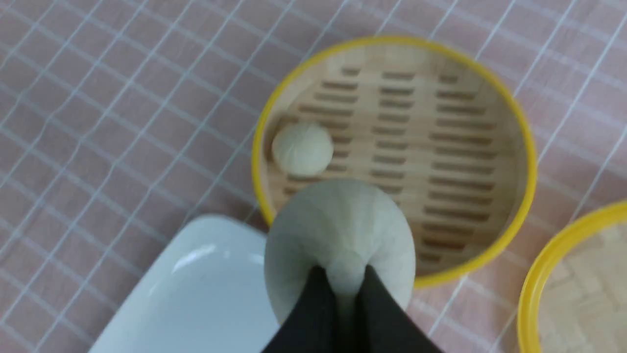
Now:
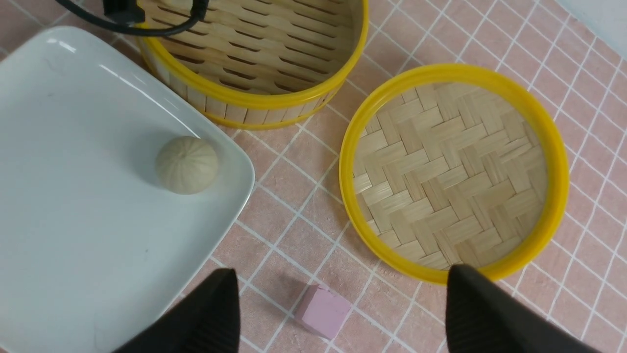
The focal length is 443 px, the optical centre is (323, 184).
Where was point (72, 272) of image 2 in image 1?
out of view
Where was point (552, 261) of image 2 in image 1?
out of view
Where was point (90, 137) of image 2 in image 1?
[236, 325]
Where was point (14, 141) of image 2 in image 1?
[173, 337]
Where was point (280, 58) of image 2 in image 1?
[426, 207]
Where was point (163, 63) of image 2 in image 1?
hidden
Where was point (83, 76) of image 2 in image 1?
[225, 260]
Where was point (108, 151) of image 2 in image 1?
[254, 340]
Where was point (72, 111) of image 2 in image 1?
[218, 299]
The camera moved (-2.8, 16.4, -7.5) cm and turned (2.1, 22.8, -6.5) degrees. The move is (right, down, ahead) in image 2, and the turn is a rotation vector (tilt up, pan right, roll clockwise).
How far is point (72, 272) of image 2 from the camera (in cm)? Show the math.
Same point in image 1: out of view, so can't triangulate
Depth ~ 37.4 cm
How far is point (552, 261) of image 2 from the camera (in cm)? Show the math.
Same point in image 1: out of view, so can't triangulate
Depth ~ 50.4 cm
